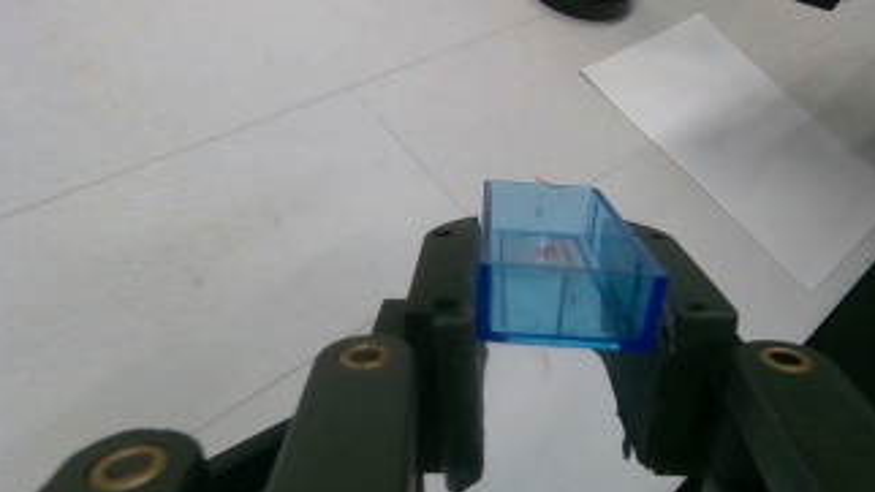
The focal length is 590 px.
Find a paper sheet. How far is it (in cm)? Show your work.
Position in the image: (783, 178)
Endpoints: (642, 44), (857, 243)
Apparent span = √((857 - 642)² + (243 - 44)²) = 293 px
True span ≈ 14.8 cm
Depth = focal length · true span / apparent span = 590 · 14.8 / 293 = 29.8 cm
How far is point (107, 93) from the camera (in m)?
0.208
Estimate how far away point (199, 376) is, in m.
0.173
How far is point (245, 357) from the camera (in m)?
0.179
